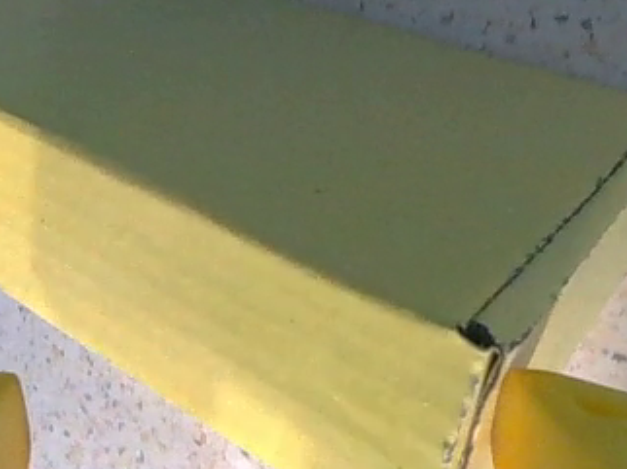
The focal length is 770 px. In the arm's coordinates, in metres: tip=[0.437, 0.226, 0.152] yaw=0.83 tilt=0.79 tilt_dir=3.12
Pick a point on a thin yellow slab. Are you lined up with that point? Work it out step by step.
Thin yellow slab: pixel (306, 216)
Going straight down, the gripper lands at: (283, 401)
Error right in the picture ≈ 0.002 m
Error up in the picture ≈ 0.023 m
Picture right, in the arm's axes = (cos(yaw), sin(yaw)) = (cos(0.83), sin(0.83)) = (0.675, 0.738)
Picture up, in the arm's axes = (-sin(yaw), cos(yaw)) = (-0.738, 0.675)
Move = error right · picture right + error up · picture up = 0.002 · (0.675, 0.738) + 0.023 · (-0.738, 0.675) = (-0.016, 0.017) m
New position = tip + move = (0.437, 0.226) + (-0.016, 0.017) = (0.421, 0.243) m
Distance to move = √((-0.016)² + 0.017²) = 0.023 m
Lined up (within 0.02 m)? 0.023 ≥ 0.02, so no
